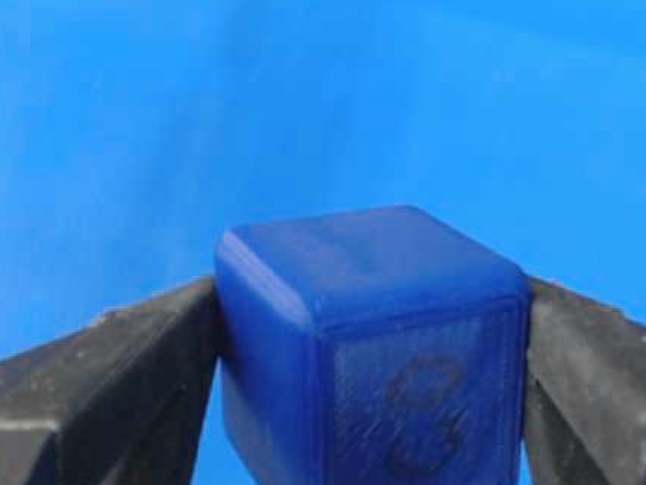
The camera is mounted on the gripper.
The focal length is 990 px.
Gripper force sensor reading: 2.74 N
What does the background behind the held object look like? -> It is a plain, bright blue surface.
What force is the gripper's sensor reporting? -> 2.74 N
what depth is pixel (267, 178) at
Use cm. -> 37.7 cm
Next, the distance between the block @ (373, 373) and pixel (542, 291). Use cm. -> 2.9 cm
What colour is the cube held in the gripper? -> The cube is dark blue.
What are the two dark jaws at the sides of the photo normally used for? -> They are used for gripping and holding objects.
